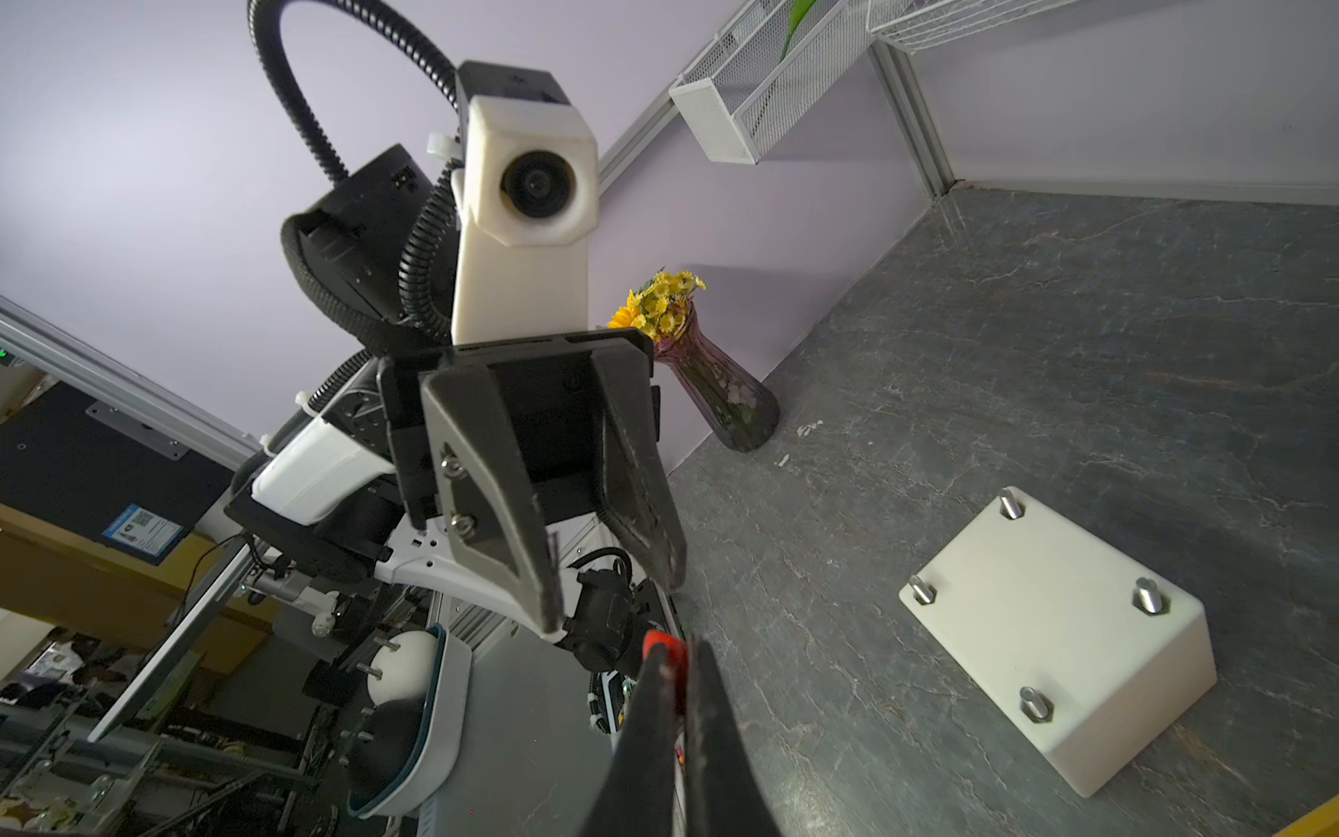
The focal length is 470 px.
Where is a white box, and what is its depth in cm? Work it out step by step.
Position in the image: (1050, 639)
Endpoints: (989, 697), (1136, 561)
Size in the image = sqrt((1136 - 989)^2 + (697 - 561)^2) = 200 px
Physical size: about 10.8 cm
Distance = focal length * physical size / size in the image = 470 * 10.8 / 200 = 25.4 cm
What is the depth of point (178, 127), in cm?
50.9
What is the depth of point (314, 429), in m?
0.308
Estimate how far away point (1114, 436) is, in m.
0.402
